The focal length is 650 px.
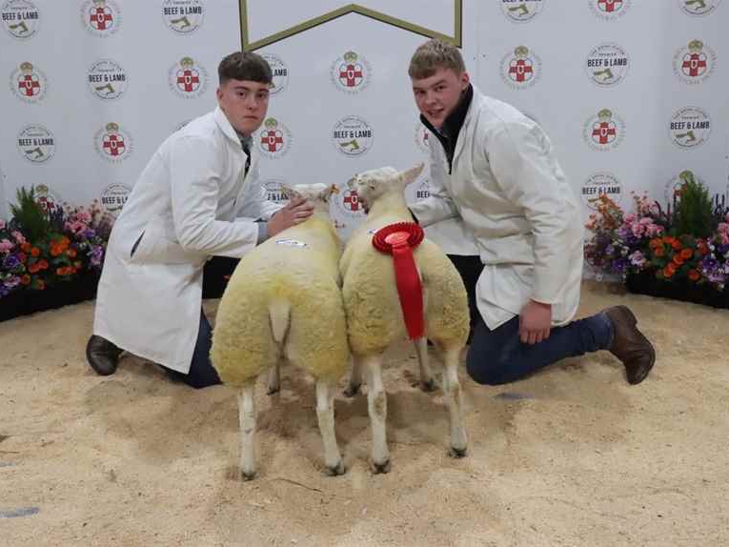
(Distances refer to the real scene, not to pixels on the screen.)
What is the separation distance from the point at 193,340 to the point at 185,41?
2260 mm

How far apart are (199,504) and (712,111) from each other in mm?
3904

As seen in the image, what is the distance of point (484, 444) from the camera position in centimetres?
247

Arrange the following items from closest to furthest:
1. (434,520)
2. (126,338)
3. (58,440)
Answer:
(434,520) < (58,440) < (126,338)

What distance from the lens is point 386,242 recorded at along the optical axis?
2119mm

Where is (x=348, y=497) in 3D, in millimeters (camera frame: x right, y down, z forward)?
(-54, 749, 2154)

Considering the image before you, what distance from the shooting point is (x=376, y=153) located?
14.3 feet

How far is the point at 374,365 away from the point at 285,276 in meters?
0.43

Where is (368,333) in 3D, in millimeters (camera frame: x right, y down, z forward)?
(12, 197, 2132)

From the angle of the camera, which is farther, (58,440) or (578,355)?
(578,355)

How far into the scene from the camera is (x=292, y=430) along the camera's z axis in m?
2.61

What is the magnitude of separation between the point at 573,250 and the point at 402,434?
3.38 ft

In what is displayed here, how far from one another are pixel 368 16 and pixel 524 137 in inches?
77.7

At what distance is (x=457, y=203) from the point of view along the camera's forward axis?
3042mm

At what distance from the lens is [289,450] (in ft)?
8.07

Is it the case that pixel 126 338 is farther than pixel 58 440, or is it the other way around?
pixel 126 338

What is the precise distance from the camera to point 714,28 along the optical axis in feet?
13.4

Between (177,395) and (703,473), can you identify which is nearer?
(703,473)

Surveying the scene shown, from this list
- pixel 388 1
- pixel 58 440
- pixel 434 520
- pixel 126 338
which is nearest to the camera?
pixel 434 520

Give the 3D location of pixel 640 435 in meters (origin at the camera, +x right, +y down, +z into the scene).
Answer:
(1.07, 0.63, 2.53)

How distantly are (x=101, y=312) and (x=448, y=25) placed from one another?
2731 mm

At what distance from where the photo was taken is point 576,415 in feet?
8.81

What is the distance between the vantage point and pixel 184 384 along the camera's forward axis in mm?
3113
